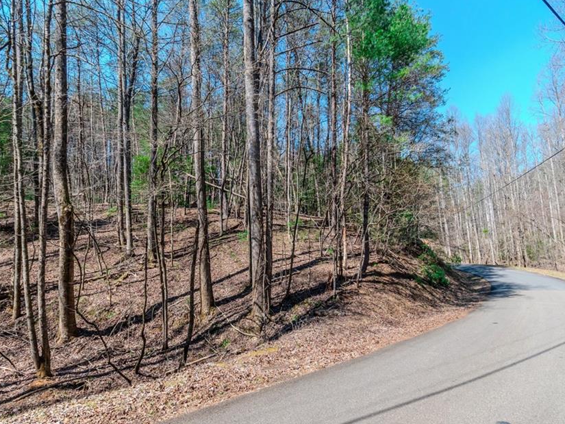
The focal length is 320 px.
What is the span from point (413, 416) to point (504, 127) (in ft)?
131

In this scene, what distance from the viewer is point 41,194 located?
19.6 feet

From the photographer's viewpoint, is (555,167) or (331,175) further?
(555,167)

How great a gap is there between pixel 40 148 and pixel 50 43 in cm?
216

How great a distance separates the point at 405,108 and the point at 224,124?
672 centimetres

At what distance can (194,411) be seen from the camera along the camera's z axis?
402cm

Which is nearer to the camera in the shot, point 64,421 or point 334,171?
point 64,421

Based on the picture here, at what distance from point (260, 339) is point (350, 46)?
900cm

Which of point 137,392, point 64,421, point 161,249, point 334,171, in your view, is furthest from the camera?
point 334,171

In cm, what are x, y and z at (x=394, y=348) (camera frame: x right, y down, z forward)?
(222, 273, 637)

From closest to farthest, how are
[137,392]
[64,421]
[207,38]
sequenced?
[64,421], [137,392], [207,38]

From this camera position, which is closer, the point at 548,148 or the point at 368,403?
the point at 368,403

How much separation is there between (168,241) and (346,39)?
32.5 ft

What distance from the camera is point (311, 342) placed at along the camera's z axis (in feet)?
22.4

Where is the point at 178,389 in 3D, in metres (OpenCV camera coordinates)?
(-1.56, 2.65, 4.67)

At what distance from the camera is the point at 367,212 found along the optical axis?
35.8 ft

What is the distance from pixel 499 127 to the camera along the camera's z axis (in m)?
35.2

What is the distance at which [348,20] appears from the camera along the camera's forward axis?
10.1m

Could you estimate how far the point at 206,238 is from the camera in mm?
7338

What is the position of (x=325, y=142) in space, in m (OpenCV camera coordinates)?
(1.91, -3.08, 14.47)

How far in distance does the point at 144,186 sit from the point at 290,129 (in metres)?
7.41

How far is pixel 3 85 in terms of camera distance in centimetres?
540

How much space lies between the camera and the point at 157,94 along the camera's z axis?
7.16 m
